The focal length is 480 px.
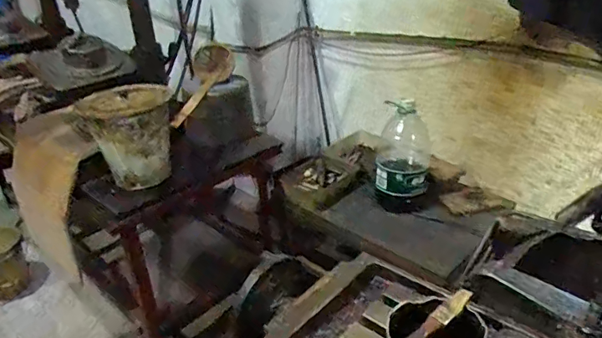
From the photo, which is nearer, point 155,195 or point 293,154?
point 155,195

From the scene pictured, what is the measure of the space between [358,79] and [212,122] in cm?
78.9

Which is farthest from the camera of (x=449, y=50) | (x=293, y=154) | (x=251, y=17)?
(x=293, y=154)

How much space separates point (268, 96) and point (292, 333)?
166.5 cm

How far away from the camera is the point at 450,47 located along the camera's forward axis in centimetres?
174.5

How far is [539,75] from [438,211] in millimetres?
549

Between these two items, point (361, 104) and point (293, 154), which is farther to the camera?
point (293, 154)

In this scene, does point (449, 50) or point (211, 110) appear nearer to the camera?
point (211, 110)

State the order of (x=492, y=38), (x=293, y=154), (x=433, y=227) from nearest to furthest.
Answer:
(x=433, y=227) → (x=492, y=38) → (x=293, y=154)

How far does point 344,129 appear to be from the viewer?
2166 millimetres

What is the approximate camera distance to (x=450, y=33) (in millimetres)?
1723

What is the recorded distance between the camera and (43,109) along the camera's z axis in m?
1.695

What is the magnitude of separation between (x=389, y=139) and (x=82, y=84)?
95.8 cm

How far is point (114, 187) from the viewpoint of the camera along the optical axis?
4.690 feet

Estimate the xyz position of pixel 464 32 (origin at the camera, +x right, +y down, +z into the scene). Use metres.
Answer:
(0.575, -0.481, 1.674)

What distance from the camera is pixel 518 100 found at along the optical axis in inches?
63.51

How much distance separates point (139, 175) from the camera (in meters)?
1.370

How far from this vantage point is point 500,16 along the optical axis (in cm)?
155.2

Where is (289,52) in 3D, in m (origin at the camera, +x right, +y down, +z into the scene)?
(-0.051, -0.526, 2.147)

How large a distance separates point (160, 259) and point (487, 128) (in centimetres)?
129.9

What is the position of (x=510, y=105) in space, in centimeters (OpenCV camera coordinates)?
(72.0, -21.7, 163.5)

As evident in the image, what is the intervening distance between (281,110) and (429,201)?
91.1 centimetres

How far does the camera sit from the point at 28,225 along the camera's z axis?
83.13 inches
